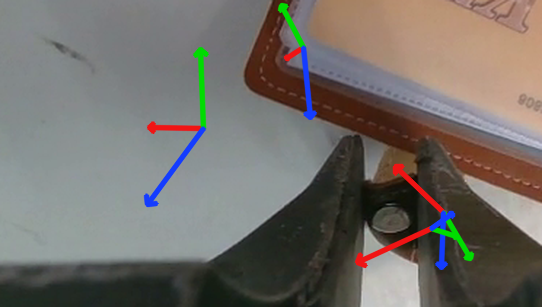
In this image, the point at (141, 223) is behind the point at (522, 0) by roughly 0.035 metres.
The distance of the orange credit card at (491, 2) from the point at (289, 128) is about 0.063 metres.
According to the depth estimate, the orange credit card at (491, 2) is 0.143 metres from the camera.
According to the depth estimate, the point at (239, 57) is 0.169 metres from the camera.
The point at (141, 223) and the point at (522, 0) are 0.114 metres apart.
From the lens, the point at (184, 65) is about 0.170 metres away.
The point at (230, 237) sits 0.177 metres from the camera.
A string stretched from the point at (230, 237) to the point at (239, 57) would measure 0.049 metres.
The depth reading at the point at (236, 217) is 0.176 metres.
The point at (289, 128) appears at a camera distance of 0.171 metres.
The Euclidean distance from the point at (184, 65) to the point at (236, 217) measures 0.043 metres.
